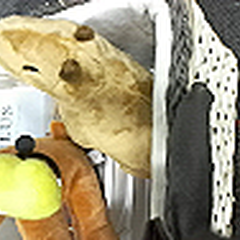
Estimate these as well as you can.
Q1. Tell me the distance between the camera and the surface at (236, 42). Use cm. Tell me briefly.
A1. About 26.4 centimeters.

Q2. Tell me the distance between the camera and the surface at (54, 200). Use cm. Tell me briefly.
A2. About 12.8 centimeters.

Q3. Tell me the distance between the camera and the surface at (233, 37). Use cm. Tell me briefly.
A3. About 26.6 centimeters.

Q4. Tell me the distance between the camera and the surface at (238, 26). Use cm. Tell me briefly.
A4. About 26.3 centimeters.

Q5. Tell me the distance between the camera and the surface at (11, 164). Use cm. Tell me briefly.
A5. About 13.1 centimeters.

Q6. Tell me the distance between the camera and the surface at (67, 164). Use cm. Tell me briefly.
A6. About 21.7 centimeters.

